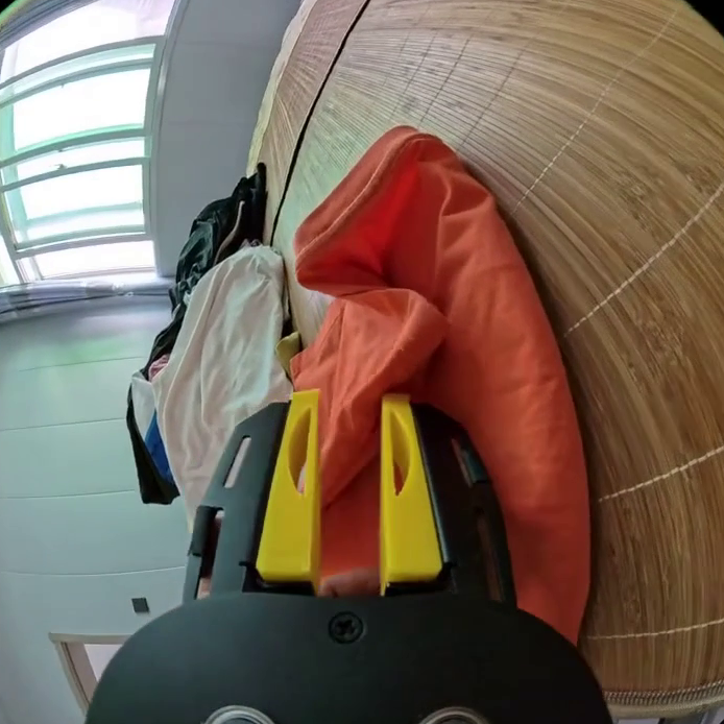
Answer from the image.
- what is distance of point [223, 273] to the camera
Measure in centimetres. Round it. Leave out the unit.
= 59
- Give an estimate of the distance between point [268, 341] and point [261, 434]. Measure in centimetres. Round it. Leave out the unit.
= 43
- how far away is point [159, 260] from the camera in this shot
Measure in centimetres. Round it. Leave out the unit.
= 215
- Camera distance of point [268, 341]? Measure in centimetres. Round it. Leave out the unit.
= 50
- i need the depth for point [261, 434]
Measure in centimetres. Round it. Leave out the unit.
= 9
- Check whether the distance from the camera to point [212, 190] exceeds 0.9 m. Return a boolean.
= true
